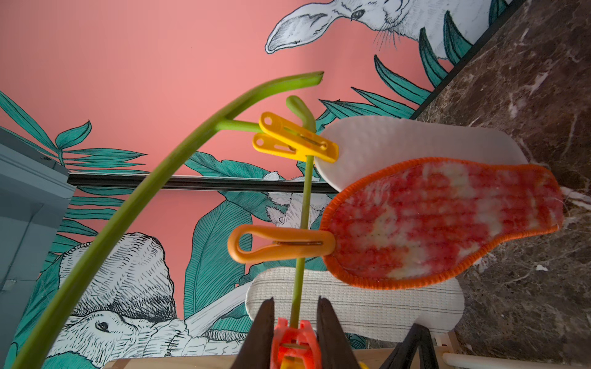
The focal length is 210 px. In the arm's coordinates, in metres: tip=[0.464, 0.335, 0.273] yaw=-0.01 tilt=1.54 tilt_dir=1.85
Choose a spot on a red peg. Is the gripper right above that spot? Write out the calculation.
Red peg: at (295, 341)
Spot straight below the gripper: (293, 307)
Offset right in the picture ≈ -0.001 m
Offset up in the picture ≈ -0.013 m
Picture right, in the arm's axes = (cos(yaw), sin(yaw)) = (cos(-0.01), sin(-0.01)) = (1.000, -0.010)
Picture up, in the arm's axes = (-sin(yaw), cos(yaw)) = (0.010, 1.000)
Move = offset right × picture right + offset up × picture up = -0.001 × (1.000, -0.010) + (-0.013) × (0.010, 1.000) = (-0.001, -0.013) m
Goal = tip + move = (0.464, 0.335) + (-0.001, -0.013) = (0.463, 0.322) m
Distance to move = √((-0.001)² + (-0.013)²) = 0.013 m
Lined up (within 0.02 m)? 0.013 < 0.02, so yes
